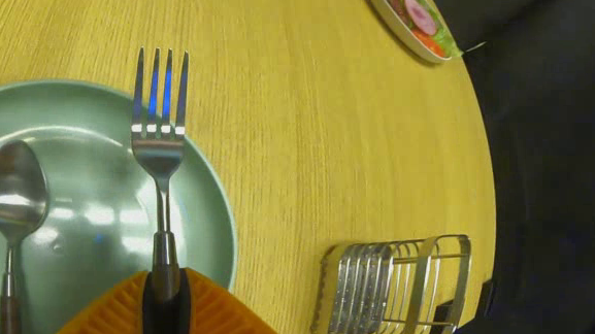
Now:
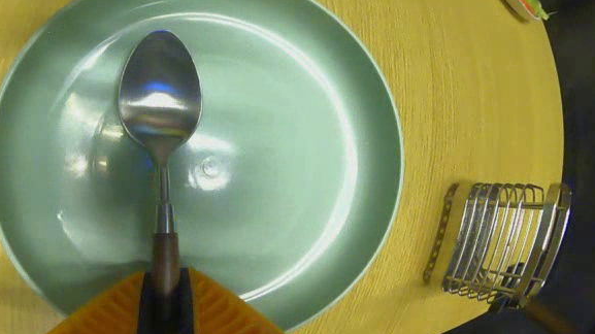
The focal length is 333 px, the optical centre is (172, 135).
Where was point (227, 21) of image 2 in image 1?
[73, 131]
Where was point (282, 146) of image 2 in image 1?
[119, 232]
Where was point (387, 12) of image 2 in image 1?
[247, 94]
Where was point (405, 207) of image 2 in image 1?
[271, 276]
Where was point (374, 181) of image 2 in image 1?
[216, 258]
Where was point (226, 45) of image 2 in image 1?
[68, 147]
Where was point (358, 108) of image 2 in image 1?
[194, 195]
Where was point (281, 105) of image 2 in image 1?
[117, 196]
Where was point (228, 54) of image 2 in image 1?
[70, 154]
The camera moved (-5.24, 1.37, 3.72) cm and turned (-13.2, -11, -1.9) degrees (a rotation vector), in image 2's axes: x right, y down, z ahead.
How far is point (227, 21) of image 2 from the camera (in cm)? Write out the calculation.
Match in image 1: (73, 131)
Lens distortion: too large to triangulate
Depth by eye ~ 16.2 cm
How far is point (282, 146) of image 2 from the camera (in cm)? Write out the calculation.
Match in image 1: (119, 232)
Lens distortion: too large to triangulate
Depth by eye ~ 16.8 cm
